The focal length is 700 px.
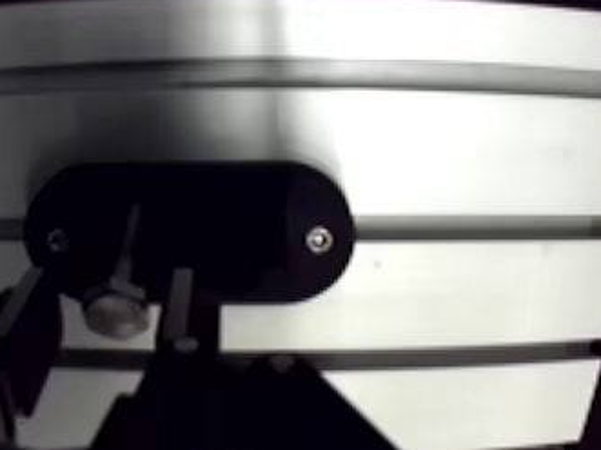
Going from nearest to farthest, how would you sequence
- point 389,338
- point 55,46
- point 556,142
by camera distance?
point 55,46, point 556,142, point 389,338

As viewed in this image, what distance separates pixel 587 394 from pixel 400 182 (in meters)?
0.122

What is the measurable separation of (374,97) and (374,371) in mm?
98

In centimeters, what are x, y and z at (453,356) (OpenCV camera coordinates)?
(5.7, 4.8, 25.0)

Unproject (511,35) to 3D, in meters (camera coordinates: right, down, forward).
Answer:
(0.066, -0.059, 0.205)

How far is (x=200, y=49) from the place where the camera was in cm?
20.1

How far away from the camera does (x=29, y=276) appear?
0.529ft

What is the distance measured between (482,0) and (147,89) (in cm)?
10.6

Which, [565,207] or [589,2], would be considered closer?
[589,2]

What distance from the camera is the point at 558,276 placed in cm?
23.7

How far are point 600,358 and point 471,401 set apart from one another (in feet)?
0.181

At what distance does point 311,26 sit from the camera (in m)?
0.201

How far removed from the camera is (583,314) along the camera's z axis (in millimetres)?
243

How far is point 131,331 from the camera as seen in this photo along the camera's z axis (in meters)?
0.175

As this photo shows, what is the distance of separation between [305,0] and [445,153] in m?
0.065

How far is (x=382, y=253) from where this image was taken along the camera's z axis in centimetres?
22.9

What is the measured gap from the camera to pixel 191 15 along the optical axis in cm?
19.8

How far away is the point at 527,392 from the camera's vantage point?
254 mm

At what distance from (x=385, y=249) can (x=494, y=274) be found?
4.1 centimetres

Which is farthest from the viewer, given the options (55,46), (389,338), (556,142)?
(389,338)

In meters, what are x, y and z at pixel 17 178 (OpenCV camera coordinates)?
(-0.091, -0.015, 0.212)

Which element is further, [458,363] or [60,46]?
[458,363]
